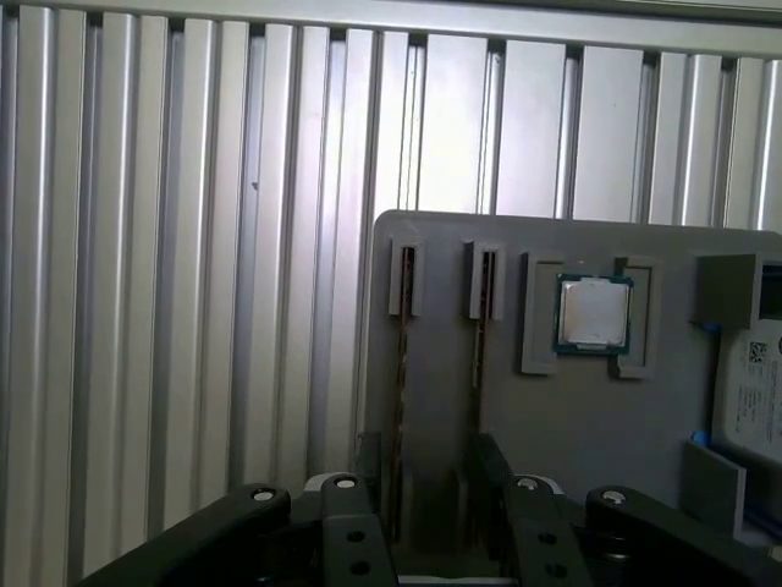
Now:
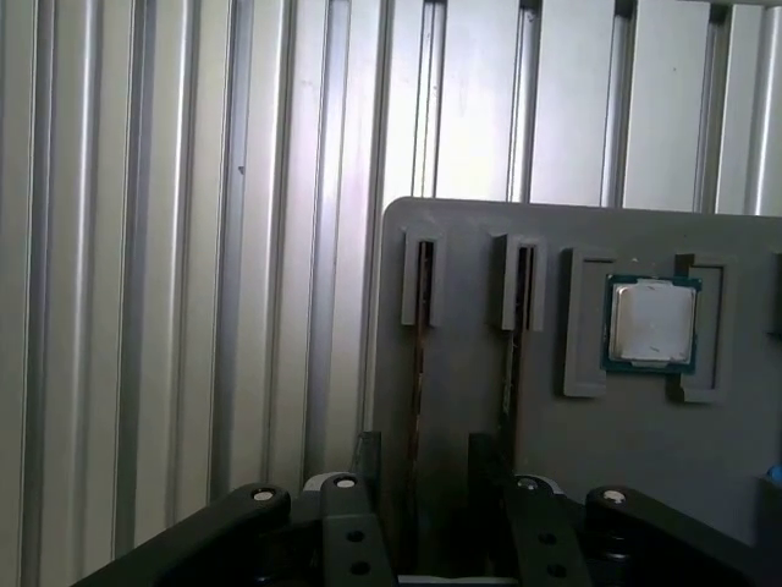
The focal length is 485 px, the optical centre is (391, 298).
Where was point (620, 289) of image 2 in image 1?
[567, 285]
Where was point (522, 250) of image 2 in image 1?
[485, 254]
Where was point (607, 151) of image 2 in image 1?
[560, 171]
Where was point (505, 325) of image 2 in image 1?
[472, 315]
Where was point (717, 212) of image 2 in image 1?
[650, 220]
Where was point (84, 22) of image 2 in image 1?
[124, 63]
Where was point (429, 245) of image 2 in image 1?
[411, 250]
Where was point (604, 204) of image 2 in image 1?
[557, 216]
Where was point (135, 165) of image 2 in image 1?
[165, 183]
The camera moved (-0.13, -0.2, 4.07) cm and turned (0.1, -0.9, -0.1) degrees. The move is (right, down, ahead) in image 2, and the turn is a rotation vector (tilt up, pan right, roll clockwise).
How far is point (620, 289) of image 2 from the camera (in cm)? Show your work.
Match in image 1: (567, 285)
Lens distortion: small
With the camera's turn undone = (567, 285) rotated by (-0.1, 0.9, 0.1) degrees = (576, 286)
Disparity in x = 576 - 620 = -44 px
Pixels from centre = 576 - 391 = 185 px
Depth = (focal length * move right - pixels from centre * move ahead) / disparity = (485 * (-0.13) - 185 * 4.07) / (-44) = (-63.05 - 752.95) / (-44) = -816 / (-44) = 18.5 cm
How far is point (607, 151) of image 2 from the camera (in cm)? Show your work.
Match in image 1: (560, 171)
Lens distortion: small
With the camera's turn undone = (560, 171) rotated by (-0.1, 0.9, 0.1) degrees = (569, 171)
Disparity in x = 569 - 607 = -38 px
Pixels from centre = 569 - 391 = 178 px
Depth = (focal length * move right - pixels from centre * move ahead) / disparity = (485 * (-0.13) - 178 * 4.07) / (-38) = (-63.05 - 724.46) / (-38) = -787.51 / (-38) = 20.7 cm
